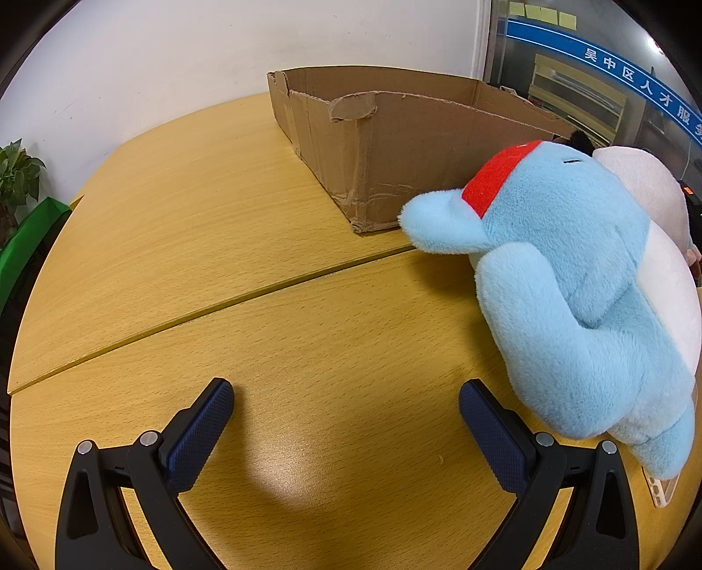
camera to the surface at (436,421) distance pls 11.1 cm
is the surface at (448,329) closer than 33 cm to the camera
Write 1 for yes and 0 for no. 1
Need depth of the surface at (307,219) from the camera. 19.4 cm
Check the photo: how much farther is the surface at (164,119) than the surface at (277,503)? 45.6 cm
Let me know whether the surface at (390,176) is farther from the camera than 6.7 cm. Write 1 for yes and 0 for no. 1
